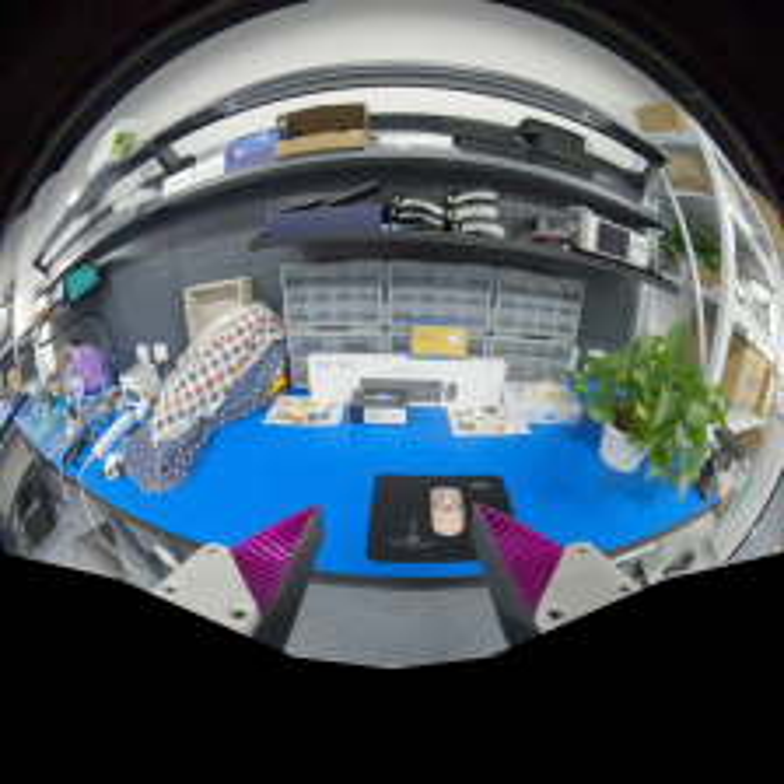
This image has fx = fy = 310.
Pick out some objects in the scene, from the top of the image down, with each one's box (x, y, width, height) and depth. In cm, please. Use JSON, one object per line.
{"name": "woven storage basket", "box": [186, 276, 66, 67], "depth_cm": 95.3}
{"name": "patterned cloth", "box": [150, 301, 134, 143], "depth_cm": 73.2}
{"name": "yellow box", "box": [410, 322, 59, 35], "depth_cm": 77.4}
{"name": "patterned cloth", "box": [122, 340, 165, 154], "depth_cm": 55.3}
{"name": "small black box", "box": [350, 388, 60, 36], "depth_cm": 76.8}
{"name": "sticker sheet", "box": [262, 396, 81, 31], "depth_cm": 83.4}
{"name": "sticker sheet", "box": [448, 406, 80, 32], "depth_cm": 79.1}
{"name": "black mouse pad", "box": [368, 476, 146, 88], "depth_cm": 48.3}
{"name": "pink computer mouse", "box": [430, 486, 36, 50], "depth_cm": 50.2}

